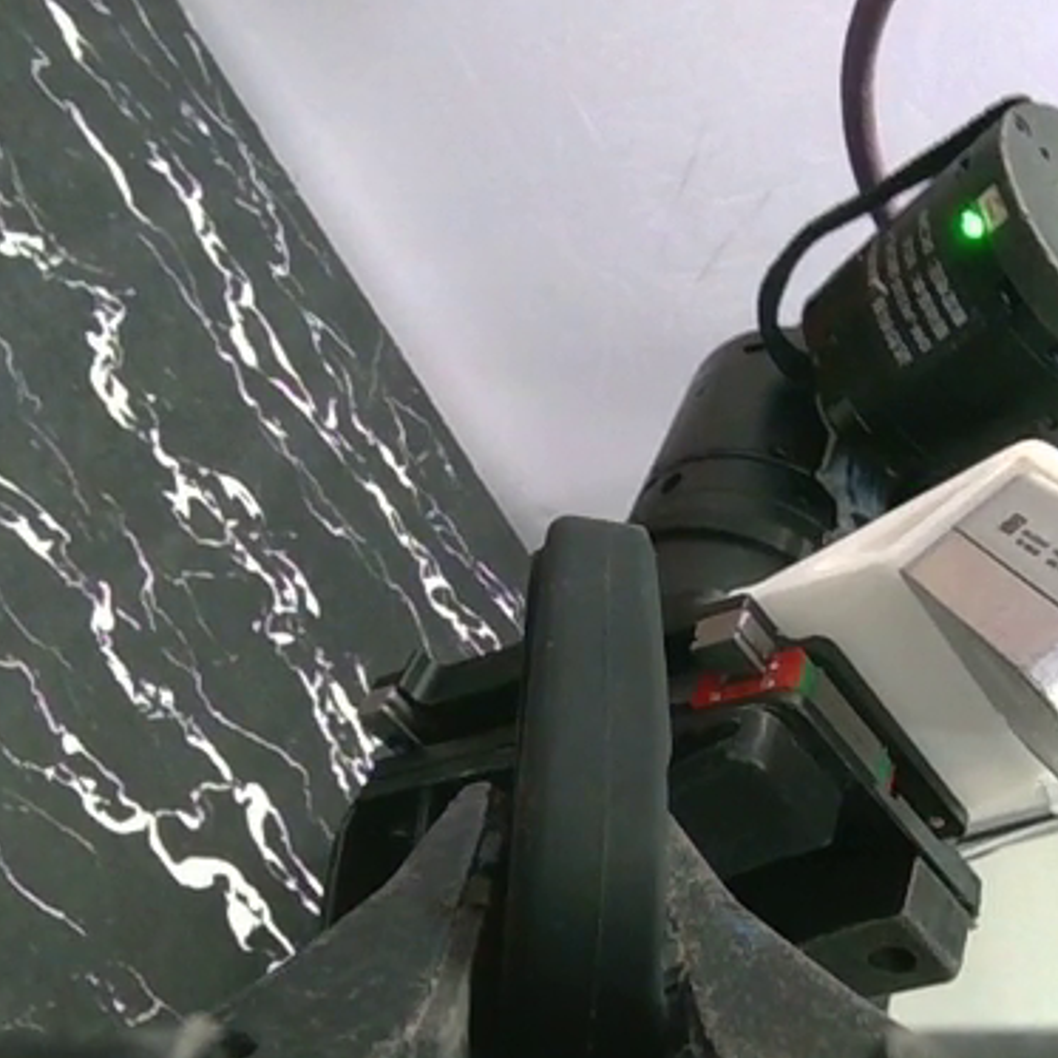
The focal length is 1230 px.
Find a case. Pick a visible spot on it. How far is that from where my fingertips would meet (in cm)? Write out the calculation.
Where the fingertips would meet: at (565, 805), depth ≈ 14.9 cm
Case: at (597, 789), depth ≈ 9.9 cm
Ahead = object depth - fingertip depth = 9.9 - 14.9 = -5.0 cm
Right of the fingertips ≈ 0.3 cm
Down from the fingertips ≈ -0.7 cm
Straight-line distance = √(ahead² + right² + down²) = √((-5.0)² + 0.3² + (-0.7)²) = 5.1 cm
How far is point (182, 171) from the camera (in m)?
0.608
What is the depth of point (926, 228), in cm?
21.9
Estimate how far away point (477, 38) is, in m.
0.673
